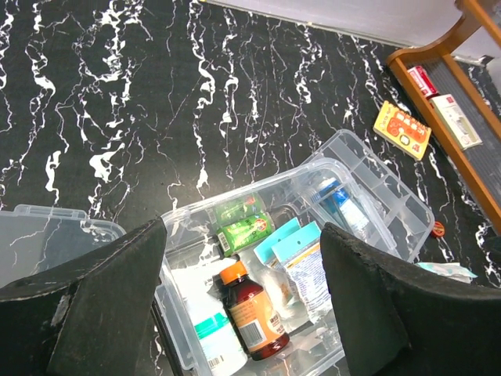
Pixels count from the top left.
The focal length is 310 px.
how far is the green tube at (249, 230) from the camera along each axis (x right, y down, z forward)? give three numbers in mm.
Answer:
(5, 48, 368)
